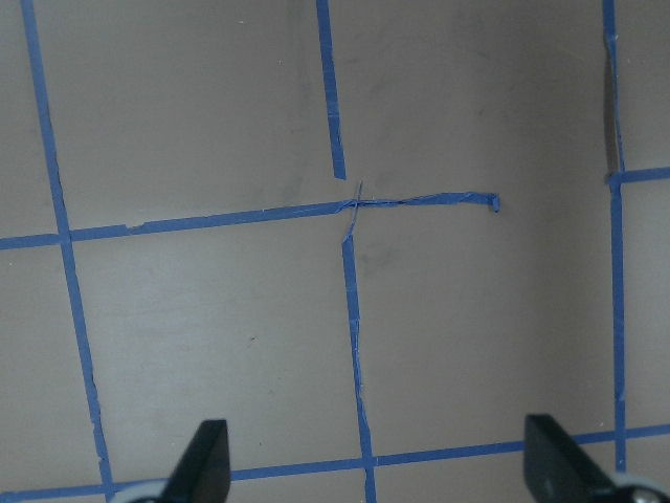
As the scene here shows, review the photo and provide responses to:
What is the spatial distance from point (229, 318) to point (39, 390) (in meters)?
0.189

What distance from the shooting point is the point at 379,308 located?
43.6 centimetres

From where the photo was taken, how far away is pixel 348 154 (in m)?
0.417

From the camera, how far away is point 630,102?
1.354ft

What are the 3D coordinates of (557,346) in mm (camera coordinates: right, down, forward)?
(202, 85, 443)

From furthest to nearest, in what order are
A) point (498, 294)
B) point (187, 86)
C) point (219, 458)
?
point (498, 294)
point (187, 86)
point (219, 458)

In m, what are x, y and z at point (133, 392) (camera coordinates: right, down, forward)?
(-0.186, 0.127, 0.445)

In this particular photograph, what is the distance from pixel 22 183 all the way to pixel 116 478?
28.2 centimetres

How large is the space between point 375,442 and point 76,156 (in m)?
0.368

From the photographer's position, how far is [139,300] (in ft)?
1.419

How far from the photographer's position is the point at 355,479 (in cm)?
45.9

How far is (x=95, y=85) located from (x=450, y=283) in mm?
348

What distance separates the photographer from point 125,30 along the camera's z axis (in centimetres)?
40.0

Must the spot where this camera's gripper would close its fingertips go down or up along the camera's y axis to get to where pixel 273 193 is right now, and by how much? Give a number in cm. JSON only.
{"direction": "up", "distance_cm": 11.0}

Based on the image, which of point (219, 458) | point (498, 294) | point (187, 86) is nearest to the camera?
point (219, 458)

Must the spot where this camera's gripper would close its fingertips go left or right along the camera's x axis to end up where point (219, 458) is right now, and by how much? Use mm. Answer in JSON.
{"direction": "left", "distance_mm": 45}

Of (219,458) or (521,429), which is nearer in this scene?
(219,458)

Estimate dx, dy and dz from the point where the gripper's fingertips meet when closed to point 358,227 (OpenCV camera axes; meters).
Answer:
(0.007, -0.080, 0.265)

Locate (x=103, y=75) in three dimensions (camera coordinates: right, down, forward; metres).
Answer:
(-0.195, -0.148, 0.405)

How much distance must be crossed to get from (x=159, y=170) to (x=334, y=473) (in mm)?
319

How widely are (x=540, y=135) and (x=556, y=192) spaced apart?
5.1 centimetres

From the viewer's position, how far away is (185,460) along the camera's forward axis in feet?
0.398

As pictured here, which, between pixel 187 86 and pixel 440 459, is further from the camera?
pixel 440 459

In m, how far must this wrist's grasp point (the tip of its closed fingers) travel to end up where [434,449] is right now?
0.330

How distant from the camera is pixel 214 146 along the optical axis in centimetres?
41.4

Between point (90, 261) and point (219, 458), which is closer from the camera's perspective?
point (219, 458)

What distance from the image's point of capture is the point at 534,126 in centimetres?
41.5
